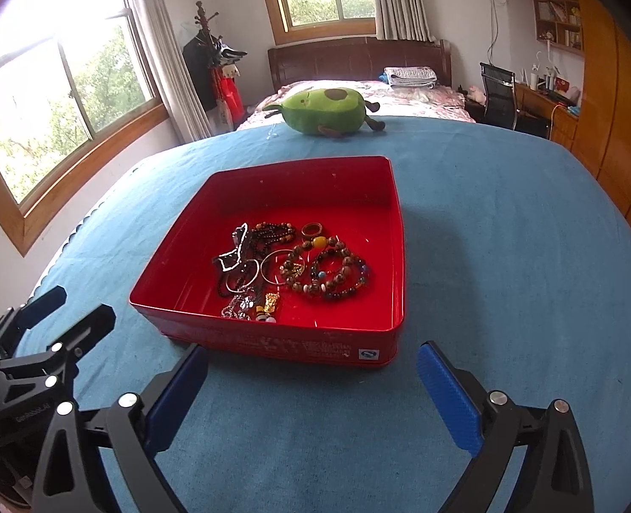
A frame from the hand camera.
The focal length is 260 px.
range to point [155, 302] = 24.1 cm.
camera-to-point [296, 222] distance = 34.0 cm.
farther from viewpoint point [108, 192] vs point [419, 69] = Point [419, 69].
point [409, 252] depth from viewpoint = 27.5 cm.
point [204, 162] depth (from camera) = 56.6 cm.
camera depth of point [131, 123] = 128.6 cm.
